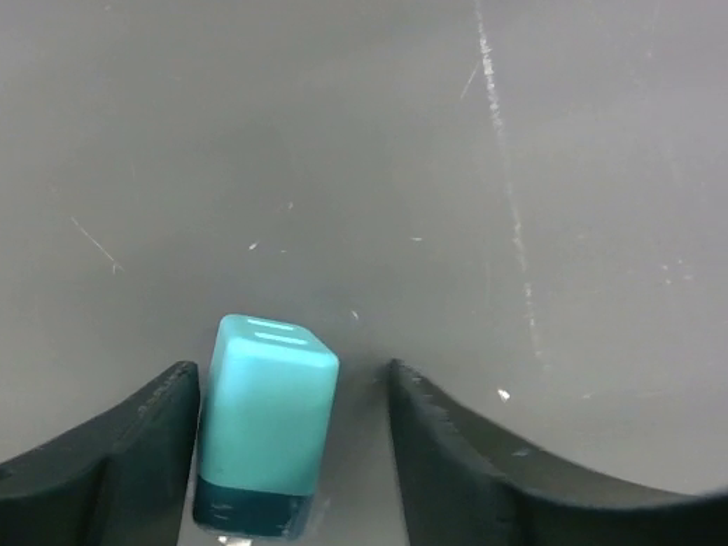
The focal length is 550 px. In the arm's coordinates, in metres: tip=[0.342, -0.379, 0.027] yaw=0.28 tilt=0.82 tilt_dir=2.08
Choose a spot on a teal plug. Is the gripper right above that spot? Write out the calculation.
Teal plug: at (273, 371)
Where the gripper would land: (292, 376)
Offset right in the picture ~ 0.005 m, ignoring height (the point only appears left of the landing spot because of the viewpoint)
Offset up in the picture ~ 0.008 m
Picture right, in the arm's axes = (cos(yaw), sin(yaw)) = (cos(0.28), sin(0.28)) = (0.961, 0.276)
Picture up, in the arm's axes = (-sin(yaw), cos(yaw)) = (-0.276, 0.961)
Move = offset right * picture right + offset up * picture up = 0.005 * (0.961, 0.276) + 0.008 * (-0.276, 0.961) = (0.003, 0.009) m
Target = tip + move = (0.342, -0.379) + (0.003, 0.009) = (0.345, -0.370) m
Distance to move = sqrt(0.003**2 + 0.009**2) = 0.009 m
Lined up (within 0.02 m)? 0.009 < 0.02, so yes
